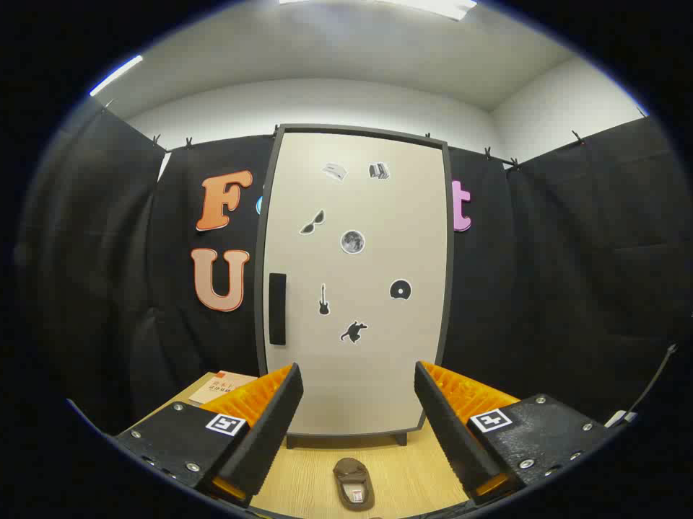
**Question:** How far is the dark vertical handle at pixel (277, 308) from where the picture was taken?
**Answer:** 0.378 m.

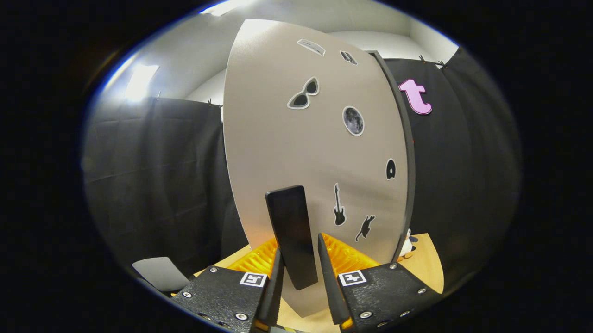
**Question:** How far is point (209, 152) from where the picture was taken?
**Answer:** 1.101 m.

